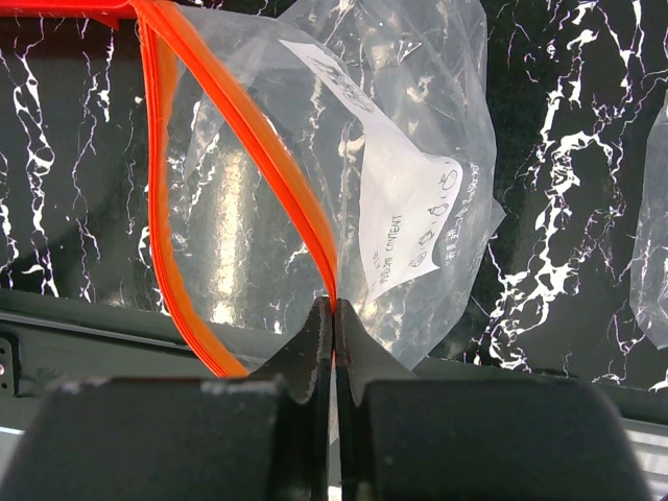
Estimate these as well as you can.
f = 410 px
The bag at (x=650, y=249) on the left side of the tool? Reply YES or NO.
NO
How far away along the pointing direction is the bag at (x=650, y=249) from the gripper fingertips?
about 5.6 in
